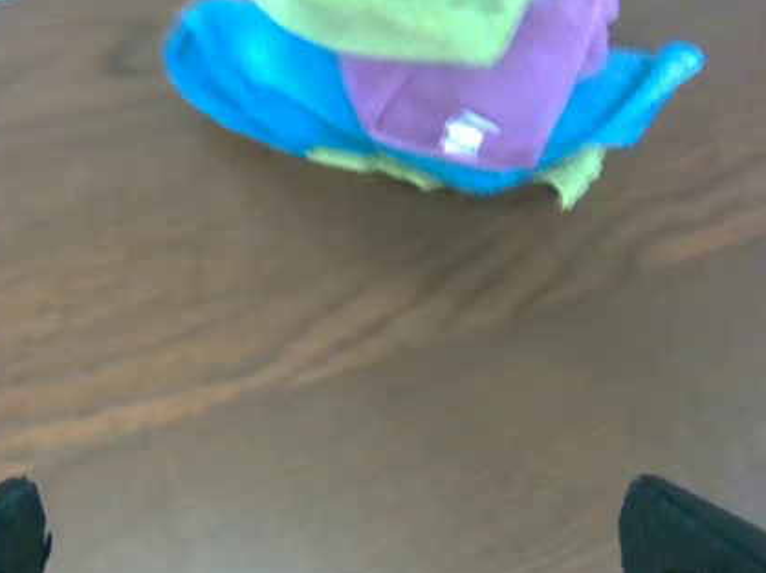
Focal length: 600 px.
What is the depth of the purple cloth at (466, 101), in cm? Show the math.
True size ≈ 14.3 cm
Edges: (371, 135), (606, 52)
Apparent size = √((606 − 371)² + (135 − 52)²) = 249 px
Depth = focal length × true size / apparent size = 600 × 14.3 / 249 = 34.5 cm
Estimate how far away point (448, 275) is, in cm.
36.4
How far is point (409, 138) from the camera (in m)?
0.349
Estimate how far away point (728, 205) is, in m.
0.371
